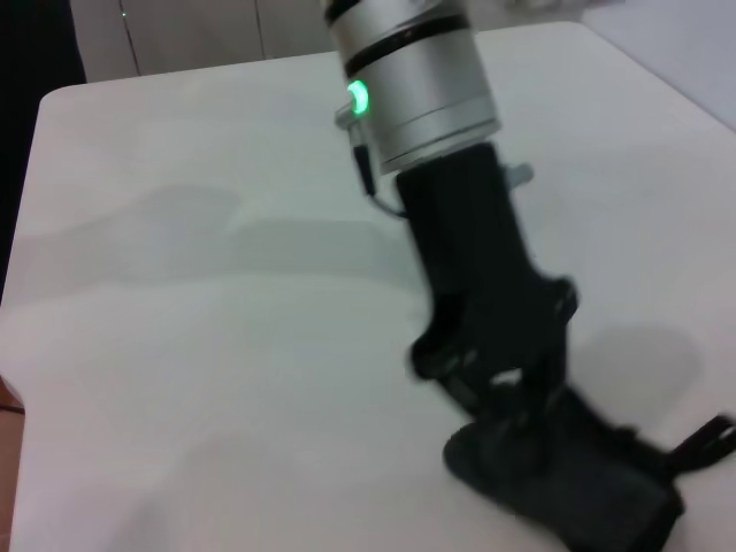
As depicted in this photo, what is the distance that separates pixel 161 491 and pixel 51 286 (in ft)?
0.607

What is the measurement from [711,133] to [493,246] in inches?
16.26

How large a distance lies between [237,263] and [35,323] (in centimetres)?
12.9

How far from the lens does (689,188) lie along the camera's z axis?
54.3 centimetres

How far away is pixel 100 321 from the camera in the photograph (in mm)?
435

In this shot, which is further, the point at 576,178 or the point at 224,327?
the point at 576,178

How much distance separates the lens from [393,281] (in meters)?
0.463

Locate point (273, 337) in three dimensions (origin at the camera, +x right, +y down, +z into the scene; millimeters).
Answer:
(-62, 36, 424)

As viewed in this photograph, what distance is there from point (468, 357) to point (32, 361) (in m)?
0.270

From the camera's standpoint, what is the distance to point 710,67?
24.09 inches

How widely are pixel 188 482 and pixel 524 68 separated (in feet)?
1.734

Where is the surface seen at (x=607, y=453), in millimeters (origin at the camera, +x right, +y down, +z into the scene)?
(98, 74, 296)

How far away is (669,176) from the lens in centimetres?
55.4

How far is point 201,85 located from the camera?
67.7cm

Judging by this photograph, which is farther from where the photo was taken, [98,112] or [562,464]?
[98,112]

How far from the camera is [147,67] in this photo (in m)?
1.874

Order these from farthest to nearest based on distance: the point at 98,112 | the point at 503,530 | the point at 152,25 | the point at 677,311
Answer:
1. the point at 152,25
2. the point at 98,112
3. the point at 677,311
4. the point at 503,530

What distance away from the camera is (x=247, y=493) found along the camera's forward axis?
344mm

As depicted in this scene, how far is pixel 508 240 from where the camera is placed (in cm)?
28.7

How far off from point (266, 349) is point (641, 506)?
0.729ft

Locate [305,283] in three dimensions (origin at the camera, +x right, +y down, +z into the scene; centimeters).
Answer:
(-4.7, 0.4, 46.1)

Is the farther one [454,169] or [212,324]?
[212,324]

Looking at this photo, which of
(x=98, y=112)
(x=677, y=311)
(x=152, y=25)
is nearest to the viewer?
(x=677, y=311)
